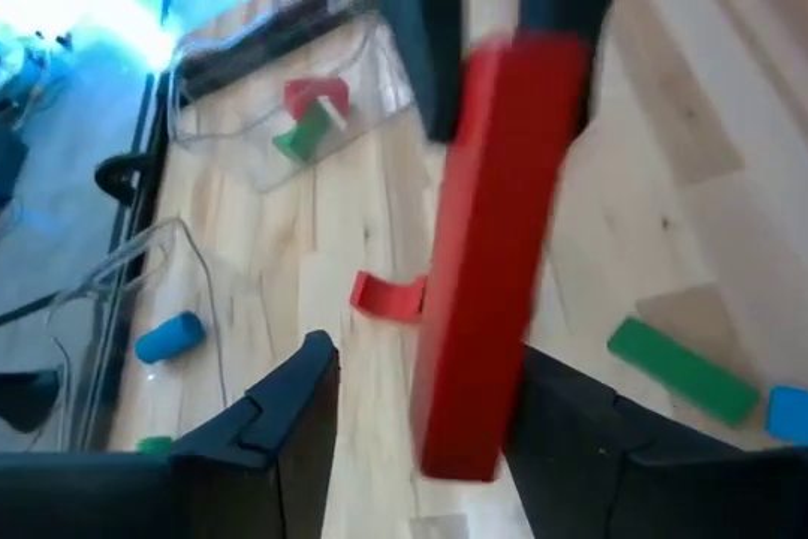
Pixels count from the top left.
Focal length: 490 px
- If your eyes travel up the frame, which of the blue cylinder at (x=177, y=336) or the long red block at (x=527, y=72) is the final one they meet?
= the long red block
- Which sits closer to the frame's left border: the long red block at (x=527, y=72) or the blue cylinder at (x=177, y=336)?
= the blue cylinder
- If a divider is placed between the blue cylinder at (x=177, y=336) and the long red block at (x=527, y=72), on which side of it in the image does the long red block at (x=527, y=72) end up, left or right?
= right
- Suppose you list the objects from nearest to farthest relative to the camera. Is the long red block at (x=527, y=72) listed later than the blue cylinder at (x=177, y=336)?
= no
